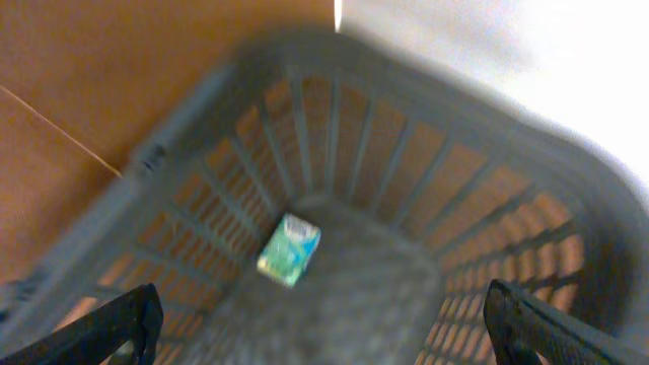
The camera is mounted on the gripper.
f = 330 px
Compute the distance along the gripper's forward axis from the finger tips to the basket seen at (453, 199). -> 20.0 cm.
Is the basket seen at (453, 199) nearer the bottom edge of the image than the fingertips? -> No.
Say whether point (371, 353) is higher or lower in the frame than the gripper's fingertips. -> Lower.
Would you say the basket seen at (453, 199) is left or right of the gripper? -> Right.
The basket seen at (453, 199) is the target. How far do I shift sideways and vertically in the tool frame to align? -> 12.1 cm right; 7.7 cm down.
